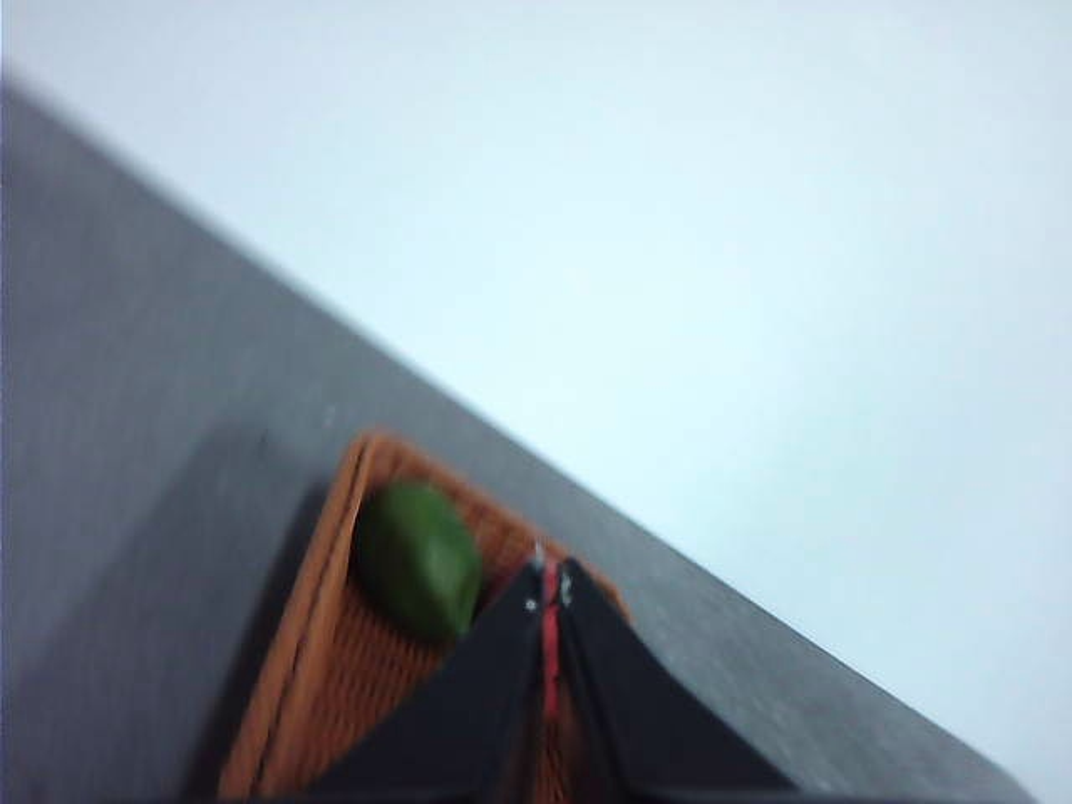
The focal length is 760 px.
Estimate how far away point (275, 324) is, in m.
0.594
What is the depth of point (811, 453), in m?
0.832
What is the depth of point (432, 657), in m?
0.384
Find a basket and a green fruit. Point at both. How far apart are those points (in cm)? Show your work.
Basket: at (340, 669), depth ≈ 33.2 cm
Green fruit: at (414, 548), depth ≈ 36.7 cm
Offset in the image plane ≈ 5.2 cm
Depth offset = 36.7 - 33.2 = 3.5 cm
Total distance = √(offset in the image plane² + depth offset²) = √(5.2² + 3.5²) = 6.3 cm
